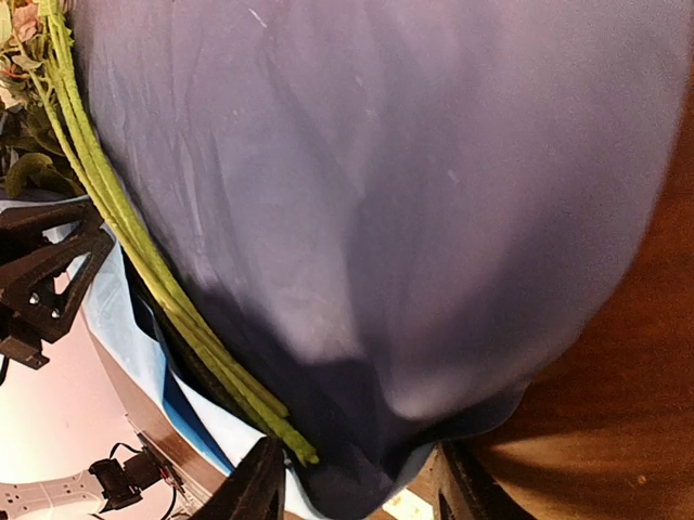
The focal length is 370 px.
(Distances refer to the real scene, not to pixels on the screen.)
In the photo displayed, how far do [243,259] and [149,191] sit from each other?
7.6 centimetres

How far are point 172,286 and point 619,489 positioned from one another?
0.587 feet

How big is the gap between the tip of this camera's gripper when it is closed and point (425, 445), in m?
0.019

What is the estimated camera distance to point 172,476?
47.4 cm

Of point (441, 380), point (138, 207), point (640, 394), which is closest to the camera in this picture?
point (640, 394)

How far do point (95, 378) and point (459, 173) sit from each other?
873mm

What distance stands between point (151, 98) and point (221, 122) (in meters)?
0.059

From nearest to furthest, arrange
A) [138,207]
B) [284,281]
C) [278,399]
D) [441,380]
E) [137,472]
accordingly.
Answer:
[441,380] < [284,281] < [278,399] < [138,207] < [137,472]

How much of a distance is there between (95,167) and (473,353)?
212mm

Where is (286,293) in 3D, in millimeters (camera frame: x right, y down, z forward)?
(-19, 10, 108)

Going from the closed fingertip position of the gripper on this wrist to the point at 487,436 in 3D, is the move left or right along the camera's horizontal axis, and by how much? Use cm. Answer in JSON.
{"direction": "right", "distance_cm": 3.2}

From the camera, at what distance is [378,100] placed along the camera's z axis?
0.070 metres

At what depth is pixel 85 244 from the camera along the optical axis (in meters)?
0.179

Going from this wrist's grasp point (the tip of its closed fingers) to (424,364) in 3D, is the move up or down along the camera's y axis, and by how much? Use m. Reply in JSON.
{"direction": "up", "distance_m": 0.030}

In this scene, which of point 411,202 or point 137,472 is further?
point 137,472

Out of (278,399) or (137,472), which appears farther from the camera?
(137,472)

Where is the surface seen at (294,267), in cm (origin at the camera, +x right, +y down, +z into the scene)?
(-1.6, 0.3, 10.3)

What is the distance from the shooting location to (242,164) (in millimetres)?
105

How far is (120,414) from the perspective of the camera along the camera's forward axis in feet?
2.228

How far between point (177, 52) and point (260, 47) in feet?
0.168

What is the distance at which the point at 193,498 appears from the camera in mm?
456

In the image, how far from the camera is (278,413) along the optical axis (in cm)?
13.1

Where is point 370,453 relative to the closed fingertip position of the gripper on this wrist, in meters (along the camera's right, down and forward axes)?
(0.004, 0.008, 0.014)

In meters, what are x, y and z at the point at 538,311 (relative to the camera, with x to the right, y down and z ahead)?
(0.035, 0.010, 0.063)

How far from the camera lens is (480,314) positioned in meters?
0.071

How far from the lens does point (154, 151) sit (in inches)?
5.51

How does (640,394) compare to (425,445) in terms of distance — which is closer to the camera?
(640,394)
